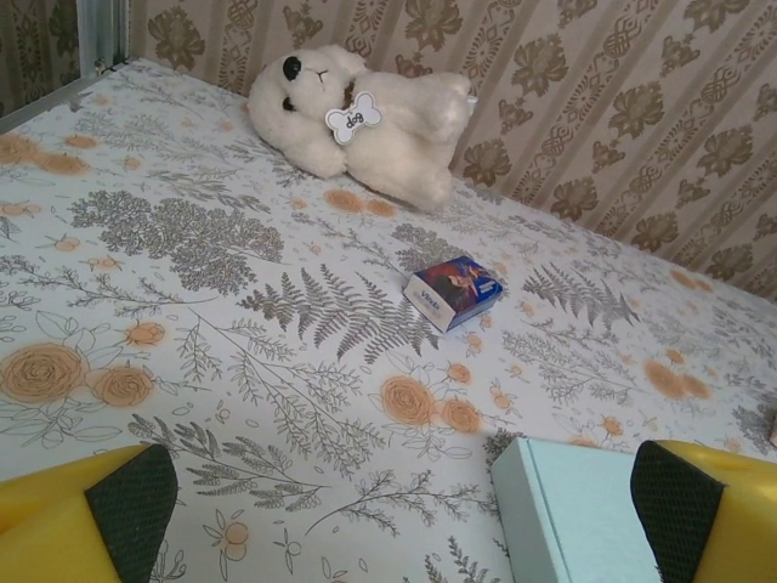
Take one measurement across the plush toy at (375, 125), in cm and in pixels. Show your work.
True size ≈ 21.6 cm
Edges: (251, 95), (456, 145)
Size in pixels = √((456 - 251)² + (145 - 95)²) = 211 px
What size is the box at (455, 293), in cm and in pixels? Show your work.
True size ≈ 5.7 cm
Edges: (429, 267), (477, 314)
Size in pixels = √((477 - 429)² + (314 - 267)²) = 67 px
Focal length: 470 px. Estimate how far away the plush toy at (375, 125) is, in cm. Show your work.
Distance = focal length × true size / size in pixels = 470 × 21.6 / 211 = 48.1 cm
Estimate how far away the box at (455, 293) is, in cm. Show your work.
Distance = focal length × true size / size in pixels = 470 × 5.7 / 67 = 40.0 cm
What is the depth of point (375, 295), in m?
0.399
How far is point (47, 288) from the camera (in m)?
0.289
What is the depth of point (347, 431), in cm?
29.5
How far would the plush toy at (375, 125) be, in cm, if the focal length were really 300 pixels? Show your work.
Distance = focal length × true size / size in pixels = 300 × 21.6 / 211 = 30.7 cm
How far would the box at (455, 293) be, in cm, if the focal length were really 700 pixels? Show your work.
Distance = focal length × true size / size in pixels = 700 × 5.7 / 67 = 59.6 cm
